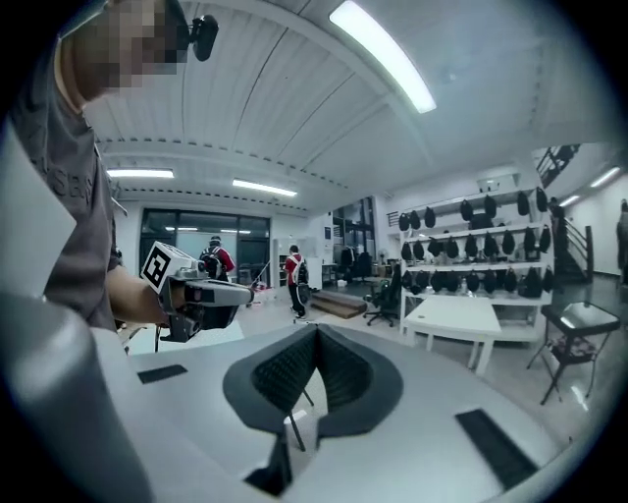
Operator: Check the photo: how much farther is the surface at column 231, row 219 than the surface at column 388, row 309 (feet)? Answer in JSON.
Robot: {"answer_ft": 4.4}
Operator: Could you estimate how far the surface at column 360, row 174 is from the camera (feet)? Answer in JSON.
Robot: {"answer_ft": 9.3}
Operator: In this picture, how far from the camera is the surface at column 330, row 190 (feet)? Answer in JSON.
Robot: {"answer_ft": 10.3}
Operator: Please determine how far apart the surface at column 273, row 154 and the surface at column 360, row 174 are. (in feet) Answer in JSON.
Robot: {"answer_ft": 5.8}
Operator: The surface at column 194, row 227 is how far from the camera (feet)? Answer in JSON.
Robot: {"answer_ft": 10.8}
Operator: Tell me how far into the scene the surface at column 273, row 154 sits, measured from the camera. (in feet) Answer in JSON.
Robot: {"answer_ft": 7.0}
Operator: How far are the surface at column 388, row 309 and the surface at column 194, row 227 from each other (feet)? Answer in JSON.
Robot: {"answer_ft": 16.4}
Operator: From the camera, how far is the surface at column 214, row 216 (feet)? Answer in JSON.
Robot: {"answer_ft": 11.9}
